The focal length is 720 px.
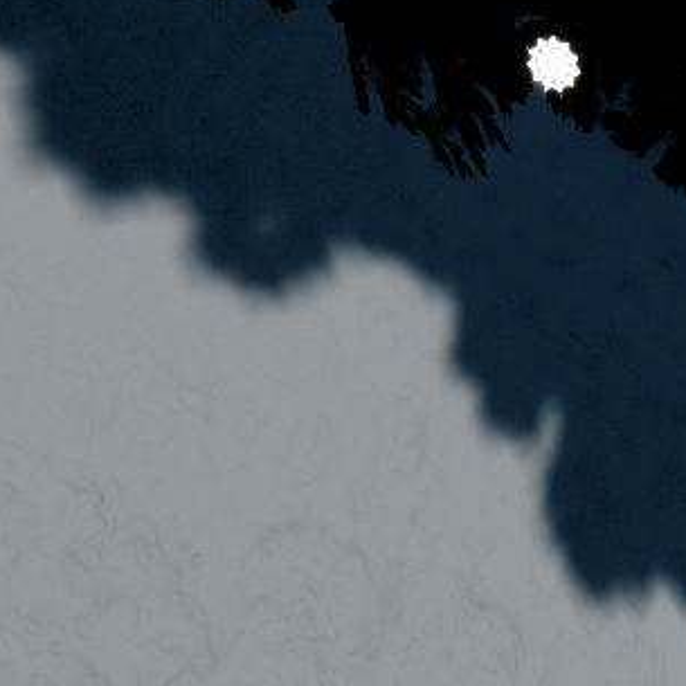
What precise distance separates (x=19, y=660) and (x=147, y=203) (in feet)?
4.92

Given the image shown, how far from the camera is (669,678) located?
3430mm

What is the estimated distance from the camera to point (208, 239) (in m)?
2.83

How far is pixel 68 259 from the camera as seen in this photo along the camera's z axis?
258 centimetres

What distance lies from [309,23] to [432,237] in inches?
46.9

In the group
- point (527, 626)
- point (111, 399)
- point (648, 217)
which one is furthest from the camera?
point (648, 217)

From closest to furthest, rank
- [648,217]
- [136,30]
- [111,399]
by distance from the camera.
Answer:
[111,399], [136,30], [648,217]

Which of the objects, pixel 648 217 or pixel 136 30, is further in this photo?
pixel 648 217

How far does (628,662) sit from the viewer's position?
11.0 ft

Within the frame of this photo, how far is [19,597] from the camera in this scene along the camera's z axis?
7.73 feet

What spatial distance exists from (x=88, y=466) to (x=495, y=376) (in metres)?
1.76

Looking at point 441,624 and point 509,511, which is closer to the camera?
point 441,624

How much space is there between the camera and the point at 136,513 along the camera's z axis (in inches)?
99.9

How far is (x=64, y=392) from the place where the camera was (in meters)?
2.50

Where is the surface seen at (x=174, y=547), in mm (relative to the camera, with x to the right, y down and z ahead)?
(-548, 647, 2579)

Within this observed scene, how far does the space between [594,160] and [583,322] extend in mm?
1030

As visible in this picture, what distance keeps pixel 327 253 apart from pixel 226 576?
50.5 inches

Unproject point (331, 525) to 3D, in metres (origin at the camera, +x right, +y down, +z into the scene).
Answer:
(-0.03, 0.65, 2.84)

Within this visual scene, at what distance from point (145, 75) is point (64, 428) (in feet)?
4.60

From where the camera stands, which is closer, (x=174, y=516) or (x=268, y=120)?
(x=174, y=516)

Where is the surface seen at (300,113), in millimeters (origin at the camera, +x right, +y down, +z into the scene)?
(-191, -1047, 3140)

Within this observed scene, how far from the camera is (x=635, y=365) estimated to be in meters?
3.78

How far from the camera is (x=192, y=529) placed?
2619 mm
